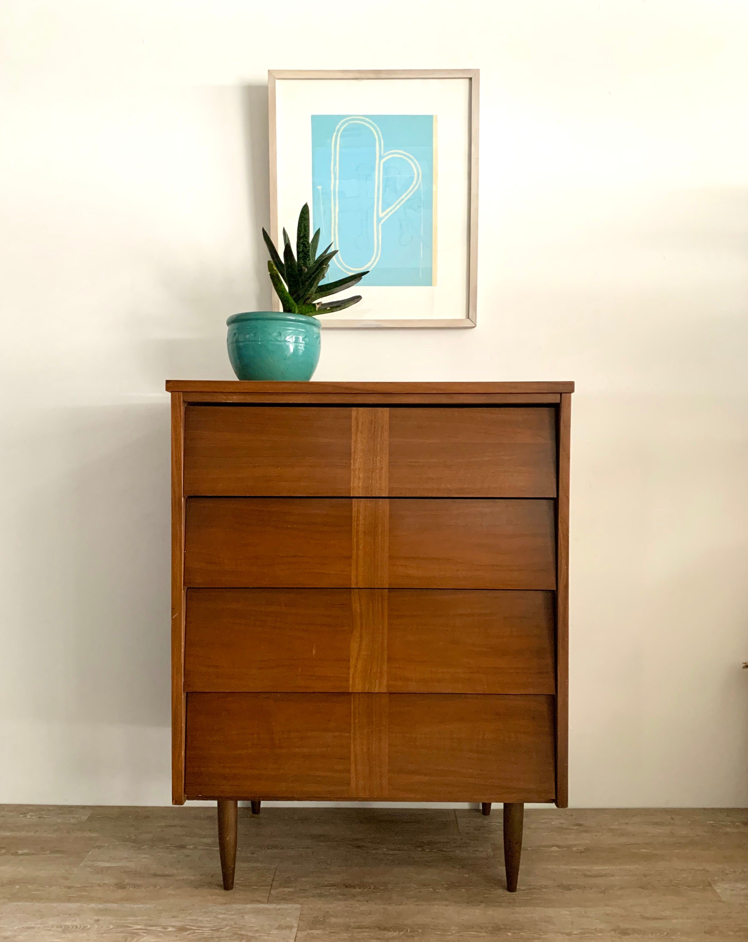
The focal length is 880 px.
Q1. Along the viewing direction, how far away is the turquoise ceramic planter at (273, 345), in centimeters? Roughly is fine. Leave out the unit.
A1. 194

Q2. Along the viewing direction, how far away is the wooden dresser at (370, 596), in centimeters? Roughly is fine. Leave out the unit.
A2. 187

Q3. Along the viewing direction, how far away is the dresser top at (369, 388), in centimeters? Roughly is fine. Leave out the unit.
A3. 184

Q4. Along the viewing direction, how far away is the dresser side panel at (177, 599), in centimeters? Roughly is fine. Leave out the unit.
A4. 187

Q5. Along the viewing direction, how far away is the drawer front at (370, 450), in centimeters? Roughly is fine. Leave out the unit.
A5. 185

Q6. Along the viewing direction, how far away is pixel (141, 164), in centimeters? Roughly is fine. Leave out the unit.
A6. 233

